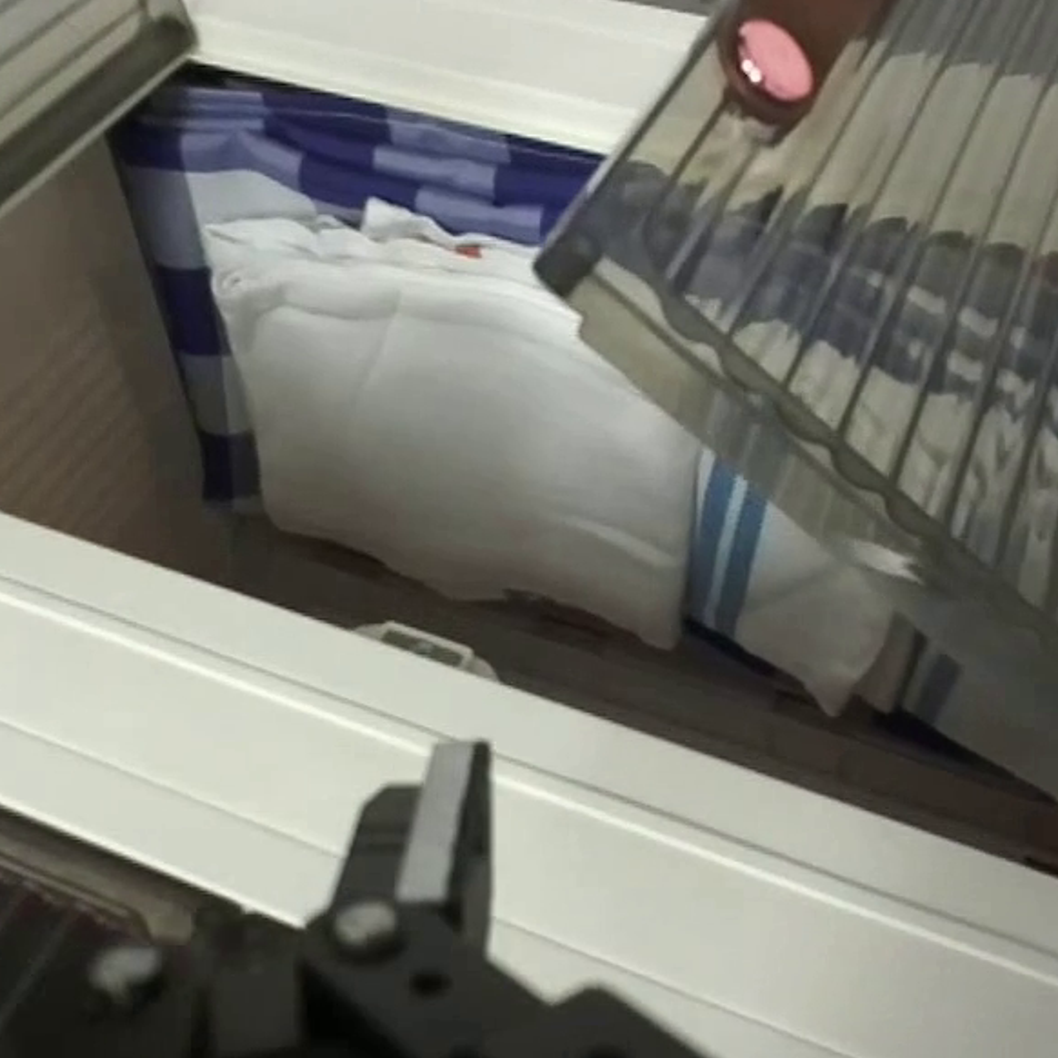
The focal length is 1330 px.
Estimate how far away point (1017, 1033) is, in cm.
22.0
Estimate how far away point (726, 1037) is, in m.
0.221
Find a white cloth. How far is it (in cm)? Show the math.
Pixel: (473, 455)
Endpoints: (232, 356), (695, 468)
Size in pixels = sqrt((695 - 232)^2 + (468 - 356)^2) = 476 px
Physical size ≈ 17.5 cm
Depth = focal length * physical size / size in pixels = 1330 * 17.5 / 476 = 48.9 cm
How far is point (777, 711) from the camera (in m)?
0.536
